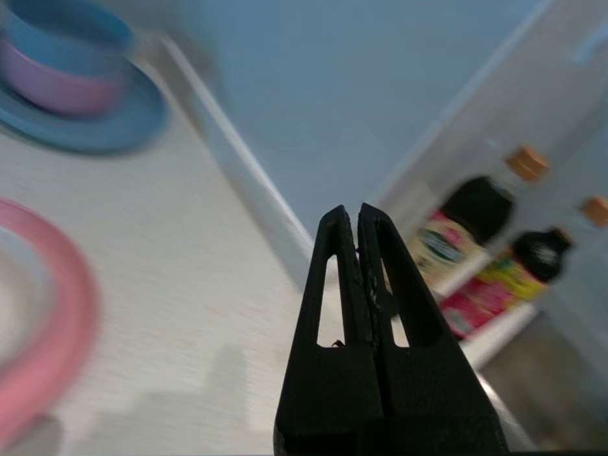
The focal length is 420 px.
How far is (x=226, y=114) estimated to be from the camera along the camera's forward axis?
1.815ft

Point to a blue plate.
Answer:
[121,124]

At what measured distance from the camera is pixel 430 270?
43.4 cm

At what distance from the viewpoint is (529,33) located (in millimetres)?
297

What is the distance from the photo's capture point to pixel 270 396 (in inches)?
13.99

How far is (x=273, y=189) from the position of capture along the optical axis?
0.49m

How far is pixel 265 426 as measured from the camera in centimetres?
33.4

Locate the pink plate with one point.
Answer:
[69,307]

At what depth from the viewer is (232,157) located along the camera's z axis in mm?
526
